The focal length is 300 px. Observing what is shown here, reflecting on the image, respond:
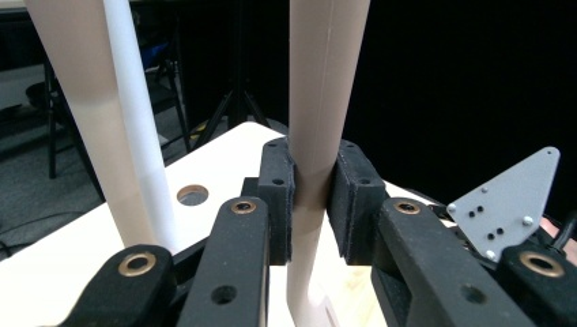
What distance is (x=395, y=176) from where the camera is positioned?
140.9 cm

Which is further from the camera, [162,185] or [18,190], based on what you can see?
[18,190]

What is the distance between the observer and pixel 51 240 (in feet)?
1.25

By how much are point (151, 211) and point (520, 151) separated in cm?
128.6

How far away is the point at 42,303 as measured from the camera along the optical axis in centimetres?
32.0

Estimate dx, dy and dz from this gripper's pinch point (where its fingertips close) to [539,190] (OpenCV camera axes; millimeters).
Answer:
(164, 16, 91)

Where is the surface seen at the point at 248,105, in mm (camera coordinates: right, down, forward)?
(-210, -306, 1558)

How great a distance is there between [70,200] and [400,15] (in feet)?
4.92

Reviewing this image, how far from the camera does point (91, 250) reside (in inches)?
14.89

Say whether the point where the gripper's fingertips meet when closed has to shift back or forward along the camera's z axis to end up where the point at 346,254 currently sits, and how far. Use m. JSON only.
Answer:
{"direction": "back", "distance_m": 0.022}

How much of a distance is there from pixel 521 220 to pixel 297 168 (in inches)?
7.63

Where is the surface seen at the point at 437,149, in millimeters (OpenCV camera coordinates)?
(624, -61, 1231)

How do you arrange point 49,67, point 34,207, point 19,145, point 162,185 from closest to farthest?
point 162,185 → point 49,67 → point 34,207 → point 19,145

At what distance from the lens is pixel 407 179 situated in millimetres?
1381

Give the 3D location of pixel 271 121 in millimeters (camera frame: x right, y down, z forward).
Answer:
(-95, -236, 1671)

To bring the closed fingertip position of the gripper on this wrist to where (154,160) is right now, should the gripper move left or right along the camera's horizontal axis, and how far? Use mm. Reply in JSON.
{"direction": "left", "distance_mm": 81}

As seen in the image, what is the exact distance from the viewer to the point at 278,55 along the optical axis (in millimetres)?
1422

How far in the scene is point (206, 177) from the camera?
0.51 meters

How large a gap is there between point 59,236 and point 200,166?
225mm

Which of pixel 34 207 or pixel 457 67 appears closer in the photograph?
pixel 457 67

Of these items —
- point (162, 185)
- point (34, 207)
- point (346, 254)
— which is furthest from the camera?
point (34, 207)

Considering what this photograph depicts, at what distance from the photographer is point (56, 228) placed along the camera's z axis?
1.13 m

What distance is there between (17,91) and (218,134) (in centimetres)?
91.9

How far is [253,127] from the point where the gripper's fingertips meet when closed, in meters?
0.57

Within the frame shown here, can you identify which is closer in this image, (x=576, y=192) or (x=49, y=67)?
(x=49, y=67)

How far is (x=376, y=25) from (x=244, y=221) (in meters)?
1.23

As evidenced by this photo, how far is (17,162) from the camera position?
1367 millimetres
